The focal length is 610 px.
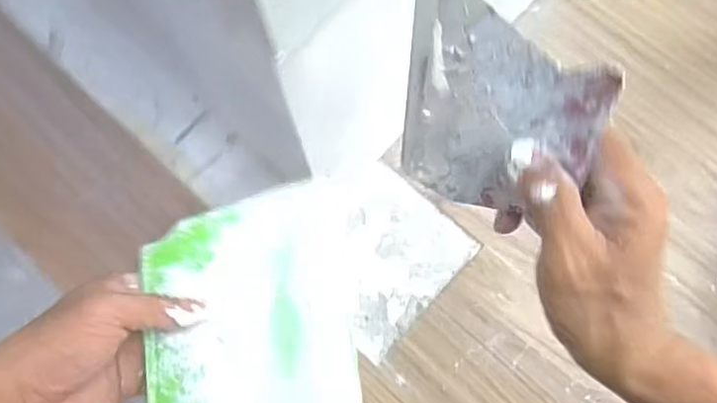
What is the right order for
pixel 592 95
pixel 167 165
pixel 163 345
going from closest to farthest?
1. pixel 592 95
2. pixel 163 345
3. pixel 167 165

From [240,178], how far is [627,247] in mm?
426

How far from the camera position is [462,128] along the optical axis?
12.88 inches

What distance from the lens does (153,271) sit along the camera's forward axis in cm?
40.0

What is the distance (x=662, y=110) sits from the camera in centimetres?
61.4

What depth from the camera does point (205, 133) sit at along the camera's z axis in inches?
25.10

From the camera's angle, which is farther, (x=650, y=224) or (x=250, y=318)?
(x=250, y=318)

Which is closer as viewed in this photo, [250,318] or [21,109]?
[250,318]

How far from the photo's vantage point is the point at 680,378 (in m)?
0.278

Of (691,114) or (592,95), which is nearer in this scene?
(592,95)

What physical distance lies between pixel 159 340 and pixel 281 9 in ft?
0.725

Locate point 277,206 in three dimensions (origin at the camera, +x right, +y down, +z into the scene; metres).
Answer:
(-0.055, 0.004, 0.419)

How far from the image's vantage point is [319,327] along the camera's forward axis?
397mm

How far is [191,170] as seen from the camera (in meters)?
0.625

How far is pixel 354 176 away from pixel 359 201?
0.025 m

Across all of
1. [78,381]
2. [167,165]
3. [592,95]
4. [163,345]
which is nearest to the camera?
[592,95]

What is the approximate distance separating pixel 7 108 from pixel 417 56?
0.515m

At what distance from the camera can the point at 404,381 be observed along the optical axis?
0.551 meters

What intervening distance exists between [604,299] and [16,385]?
11.99 inches

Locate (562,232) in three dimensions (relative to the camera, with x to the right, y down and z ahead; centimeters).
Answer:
(9.3, 1.4, 27.7)

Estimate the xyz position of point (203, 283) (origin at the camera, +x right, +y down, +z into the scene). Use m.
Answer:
(-0.101, 0.054, 0.401)

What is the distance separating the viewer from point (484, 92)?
0.303m

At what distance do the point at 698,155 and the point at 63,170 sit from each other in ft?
2.074
